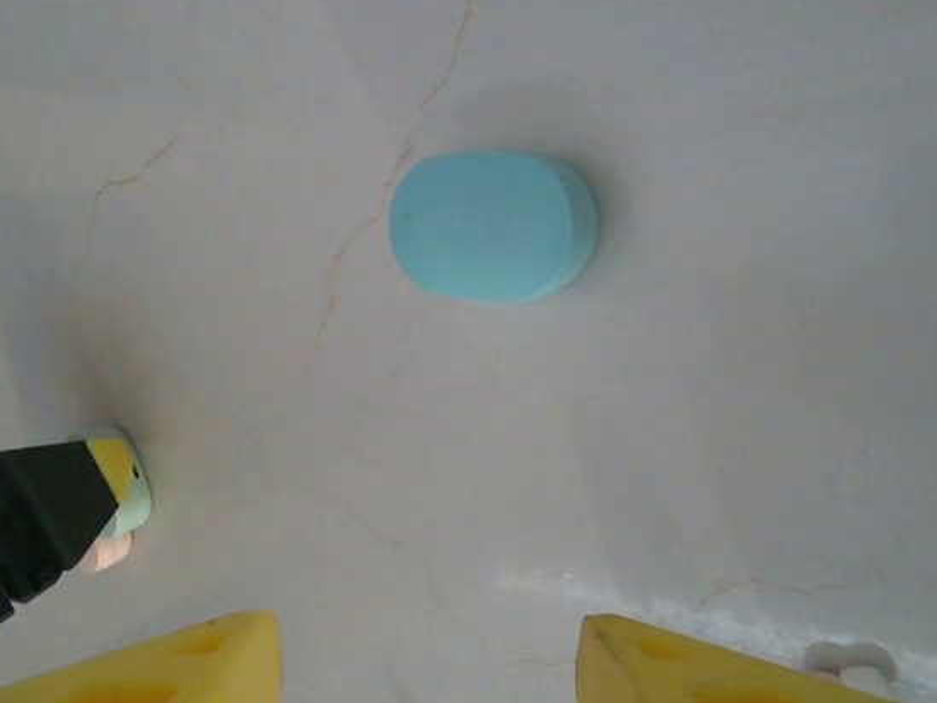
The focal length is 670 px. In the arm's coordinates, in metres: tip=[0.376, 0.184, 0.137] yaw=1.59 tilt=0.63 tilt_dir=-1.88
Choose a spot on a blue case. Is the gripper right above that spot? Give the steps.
Blue case: pixel (492, 226)
Where the gripper would land: (674, 428)
Error right in the picture ≈ -0.045 m
Error up in the picture ≈ 0.055 m
Picture right, in the arm's axes = (cos(yaw), sin(yaw)) = (cos(1.59), sin(1.59)) = (-0.019, 1.000)
Picture up, in the arm's axes = (-sin(yaw), cos(yaw)) = (-1.000, -0.019)
Move = error right × picture right + error up × picture up = -0.045 × (-0.019, 1.000) + 0.055 × (-1.000, -0.019) = (-0.054, -0.046) m
New position = tip + move = (0.376, 0.184) + (-0.054, -0.046) = (0.322, 0.138) m
Length of the move = √((-0.054)² + (-0.046)²) = 0.071 m
Lined up (within 0.02 m)? 0.071 ≥ 0.02, so no
